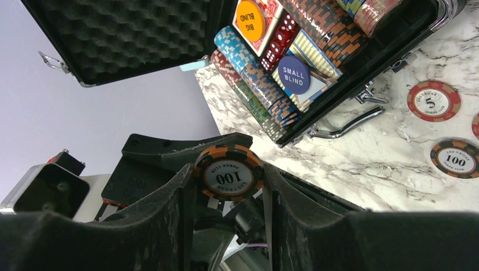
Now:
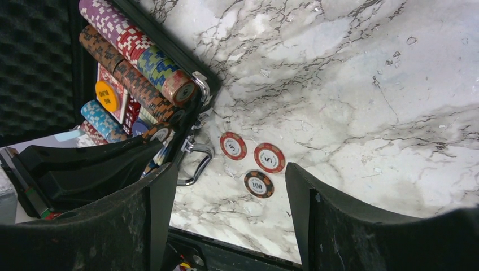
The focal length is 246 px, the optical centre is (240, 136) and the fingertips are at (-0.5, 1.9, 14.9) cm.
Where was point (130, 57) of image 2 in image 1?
out of view
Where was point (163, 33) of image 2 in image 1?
out of view
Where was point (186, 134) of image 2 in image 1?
[367, 78]
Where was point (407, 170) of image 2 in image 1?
out of view
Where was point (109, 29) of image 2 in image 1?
out of view
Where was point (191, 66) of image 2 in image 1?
out of view
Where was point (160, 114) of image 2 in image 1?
[339, 48]
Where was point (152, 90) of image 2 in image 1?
[331, 12]
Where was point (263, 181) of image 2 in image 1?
[473, 158]
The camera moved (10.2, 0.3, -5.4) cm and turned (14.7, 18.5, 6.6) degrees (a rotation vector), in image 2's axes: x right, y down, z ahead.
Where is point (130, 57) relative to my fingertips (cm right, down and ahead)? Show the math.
Match in image 1: out of view, so can't triangulate
Depth ≈ 27.3 cm
Right of the camera ≈ -12.3 cm
Down from the camera ≈ -8.9 cm
Offset = (right, down, depth) − fingertips = (-12.3, -8.9, 27.3) − (-0.5, 1.9, 14.9) = (-11.8, -10.8, 12.4) cm
Is that point where the fingertips would close? no
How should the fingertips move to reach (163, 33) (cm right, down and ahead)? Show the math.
Match in image 1: out of view, so can't triangulate
Depth ≈ 26.9 cm
Right of the camera ≈ -8.5 cm
Down from the camera ≈ -11.5 cm
Offset = (right, down, depth) − fingertips = (-8.5, -11.5, 26.9) − (-0.5, 1.9, 14.9) = (-8.0, -13.4, 12.0) cm
Is that point where the fingertips would close? no
